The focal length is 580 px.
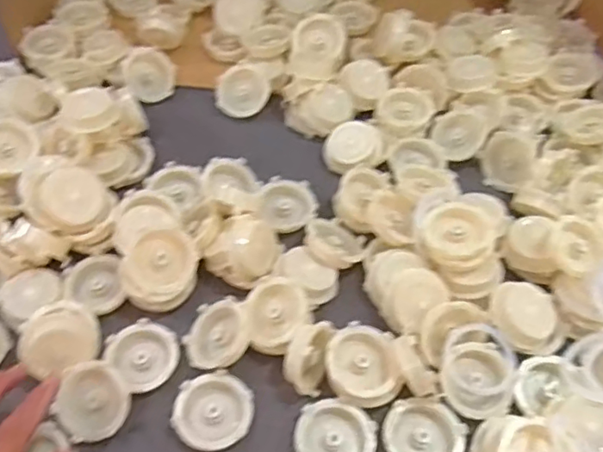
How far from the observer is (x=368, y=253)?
0.533 meters

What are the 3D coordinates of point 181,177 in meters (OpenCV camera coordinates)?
(-0.122, -0.049, 0.585)

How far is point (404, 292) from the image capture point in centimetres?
48.8

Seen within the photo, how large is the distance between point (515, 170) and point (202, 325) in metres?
0.350

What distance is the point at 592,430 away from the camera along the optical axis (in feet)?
1.430

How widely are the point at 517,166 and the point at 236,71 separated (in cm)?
31.5

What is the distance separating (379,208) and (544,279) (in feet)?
0.526

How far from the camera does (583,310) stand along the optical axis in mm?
490

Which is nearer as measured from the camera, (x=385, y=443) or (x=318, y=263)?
(x=385, y=443)

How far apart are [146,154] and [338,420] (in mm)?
329

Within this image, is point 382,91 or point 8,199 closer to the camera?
point 8,199

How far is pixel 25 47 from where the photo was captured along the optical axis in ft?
2.197

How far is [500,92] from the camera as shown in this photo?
0.636 m

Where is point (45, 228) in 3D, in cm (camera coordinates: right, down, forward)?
(-22.6, 0.2, 50.4)

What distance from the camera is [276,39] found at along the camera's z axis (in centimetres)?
66.3

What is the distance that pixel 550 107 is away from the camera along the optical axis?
0.654 meters

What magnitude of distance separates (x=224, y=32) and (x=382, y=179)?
280 mm

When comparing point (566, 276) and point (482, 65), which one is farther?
point (482, 65)

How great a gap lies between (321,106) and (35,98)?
0.299m

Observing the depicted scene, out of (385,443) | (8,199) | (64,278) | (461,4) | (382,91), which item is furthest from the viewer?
(461,4)

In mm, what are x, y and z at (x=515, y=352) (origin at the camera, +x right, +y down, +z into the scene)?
(173, 103, 474)

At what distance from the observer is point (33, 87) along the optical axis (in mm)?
596

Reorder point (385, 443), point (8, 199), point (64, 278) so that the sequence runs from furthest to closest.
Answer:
point (8, 199), point (64, 278), point (385, 443)
